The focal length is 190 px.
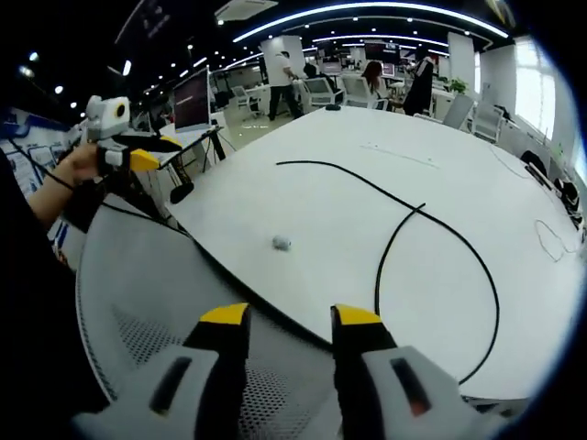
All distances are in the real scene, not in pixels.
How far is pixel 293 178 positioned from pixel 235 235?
0.226 meters

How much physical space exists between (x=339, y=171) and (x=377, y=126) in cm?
45.5

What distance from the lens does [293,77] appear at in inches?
114.19

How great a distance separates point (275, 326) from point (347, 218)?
24.5 centimetres

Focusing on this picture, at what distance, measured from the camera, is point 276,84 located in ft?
9.923

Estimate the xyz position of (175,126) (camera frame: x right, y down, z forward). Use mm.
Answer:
(-567, -461, 726)

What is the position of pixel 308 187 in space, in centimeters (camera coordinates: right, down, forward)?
(3.9, -8.7, 47.7)

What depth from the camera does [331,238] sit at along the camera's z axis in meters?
0.352

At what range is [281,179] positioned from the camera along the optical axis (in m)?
0.529

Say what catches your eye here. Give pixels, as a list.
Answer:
- small grey cable gland (282, 243)
- grey mesh chair seat (157, 302)

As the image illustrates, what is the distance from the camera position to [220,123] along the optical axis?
182.6 cm

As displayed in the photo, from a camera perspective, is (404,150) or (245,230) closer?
(245,230)

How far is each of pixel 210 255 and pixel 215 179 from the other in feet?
1.080

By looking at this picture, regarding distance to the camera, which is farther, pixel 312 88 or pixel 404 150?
pixel 312 88

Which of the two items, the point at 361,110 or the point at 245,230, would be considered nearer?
the point at 245,230

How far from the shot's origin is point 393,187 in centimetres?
42.5

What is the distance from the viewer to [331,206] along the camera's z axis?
41.4cm

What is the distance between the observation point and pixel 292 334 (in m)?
0.248
